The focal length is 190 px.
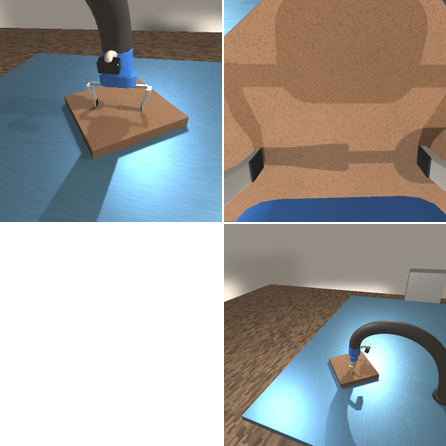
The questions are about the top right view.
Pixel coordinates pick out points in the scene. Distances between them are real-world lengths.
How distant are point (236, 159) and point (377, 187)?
105 millimetres

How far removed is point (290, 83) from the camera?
4.99 inches

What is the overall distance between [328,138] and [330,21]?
75 millimetres

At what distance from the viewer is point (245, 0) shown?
0.455 feet

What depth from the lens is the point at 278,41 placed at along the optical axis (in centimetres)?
12.0

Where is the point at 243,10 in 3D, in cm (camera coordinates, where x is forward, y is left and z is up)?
(14.0, 6.5, 7.1)

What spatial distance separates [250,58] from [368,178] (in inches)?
4.53

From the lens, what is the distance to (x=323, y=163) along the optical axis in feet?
0.462

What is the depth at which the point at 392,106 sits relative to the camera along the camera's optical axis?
0.420ft

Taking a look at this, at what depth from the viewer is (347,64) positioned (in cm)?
12.2

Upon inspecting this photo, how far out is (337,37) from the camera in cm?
11.8

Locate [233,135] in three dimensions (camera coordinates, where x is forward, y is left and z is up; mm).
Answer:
(138, 70, -17)

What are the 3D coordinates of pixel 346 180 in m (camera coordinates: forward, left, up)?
(0.144, -0.009, -0.052)

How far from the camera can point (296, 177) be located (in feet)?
0.474

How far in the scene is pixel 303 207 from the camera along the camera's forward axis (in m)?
0.064

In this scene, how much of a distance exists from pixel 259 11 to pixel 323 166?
108mm
